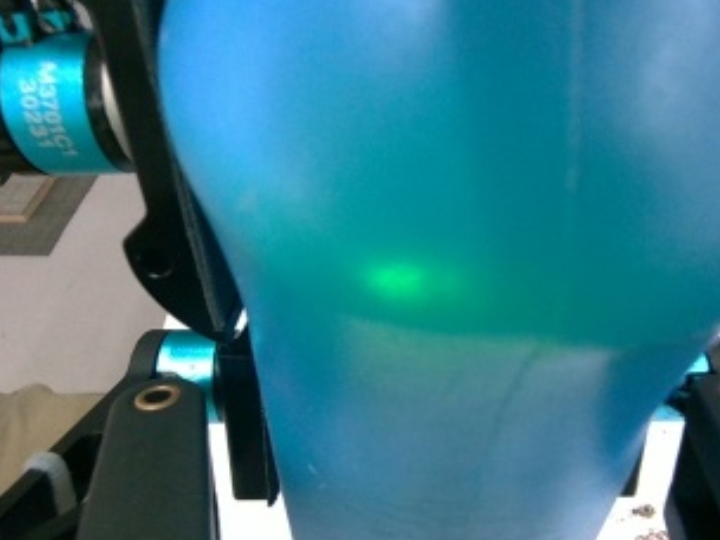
How far from the camera would you say point [67, 368] is? Give it in cm. Answer: 104.1 cm
How far from the camera would you say point [17, 349] is? Give it in cm. Answer: 107.5 cm
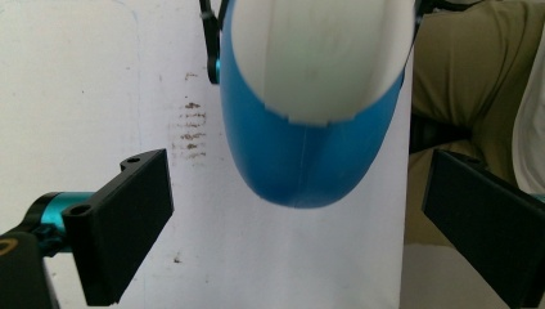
How far from the camera would you say point [174, 197] is? Give it in cm. Answer: 32.0 cm
How far from the camera would you say point [57, 98] is? Give it in cm. Answer: 31.9 cm
